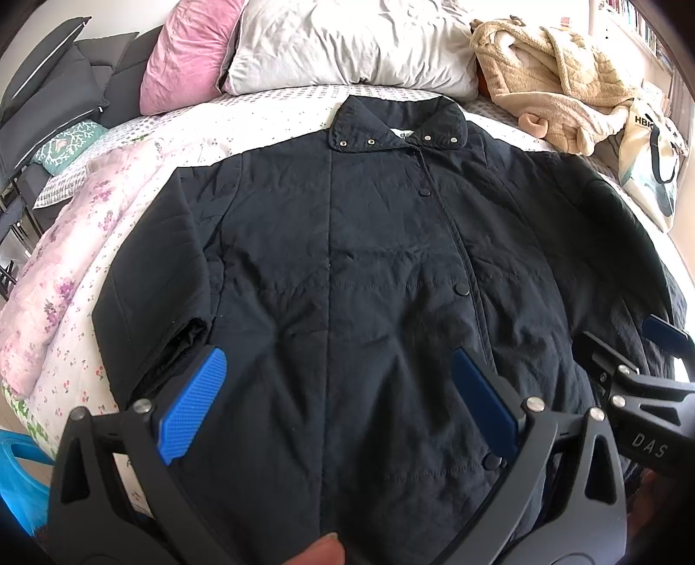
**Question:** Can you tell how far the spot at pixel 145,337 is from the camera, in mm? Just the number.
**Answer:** 162

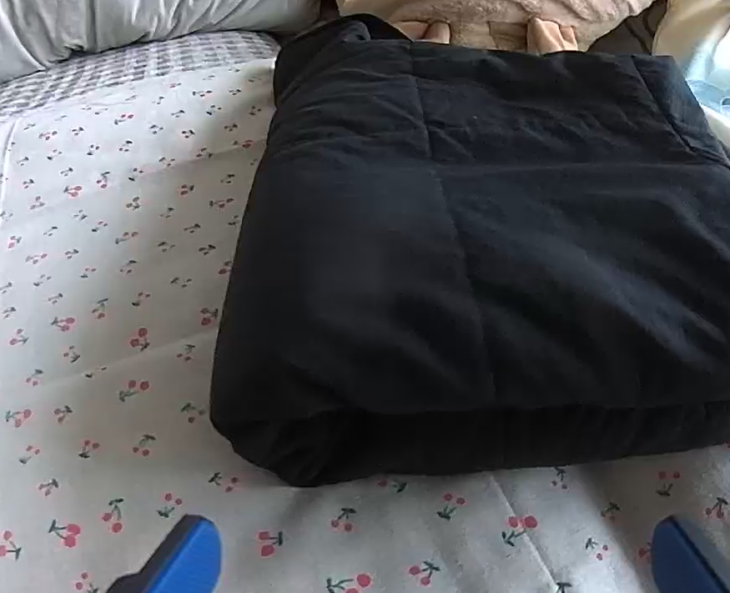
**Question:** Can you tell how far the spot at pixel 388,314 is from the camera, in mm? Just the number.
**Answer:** 180

